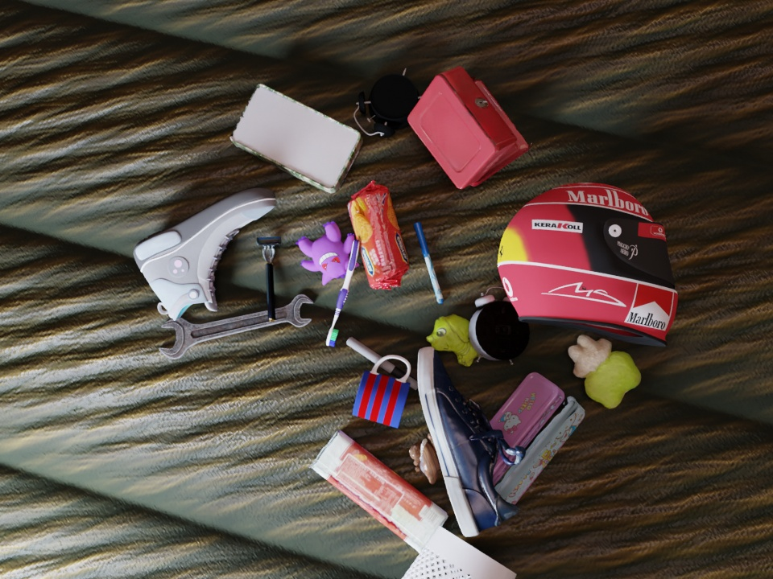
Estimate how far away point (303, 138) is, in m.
1.22
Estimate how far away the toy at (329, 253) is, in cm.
122.3
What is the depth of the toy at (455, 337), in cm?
120.3
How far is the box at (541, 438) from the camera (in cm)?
118.0
